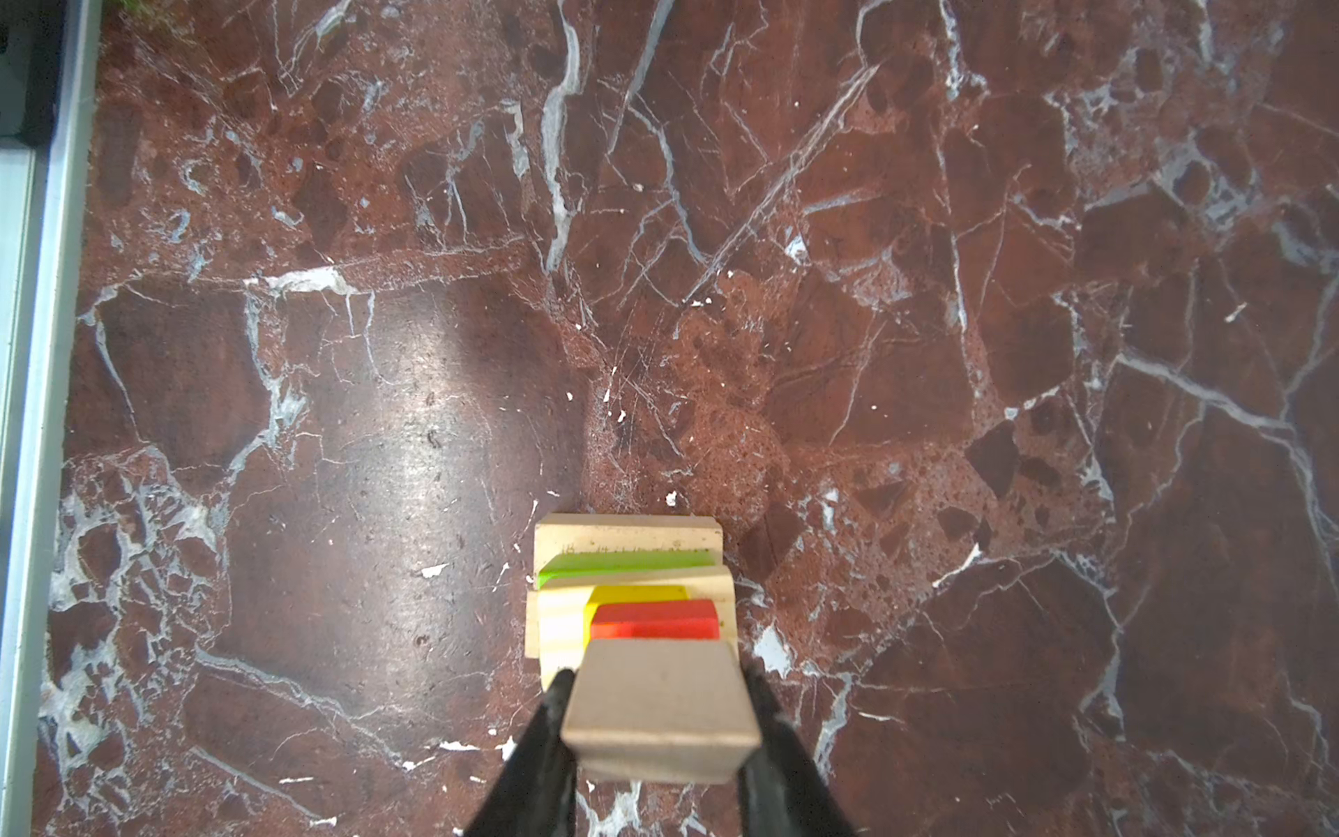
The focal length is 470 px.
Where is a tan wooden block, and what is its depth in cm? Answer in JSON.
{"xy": [565, 533], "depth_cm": 18.9}
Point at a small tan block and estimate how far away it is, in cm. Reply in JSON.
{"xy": [657, 722], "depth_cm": 7.4}
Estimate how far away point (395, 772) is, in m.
0.214
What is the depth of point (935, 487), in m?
0.216
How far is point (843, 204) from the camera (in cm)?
22.3
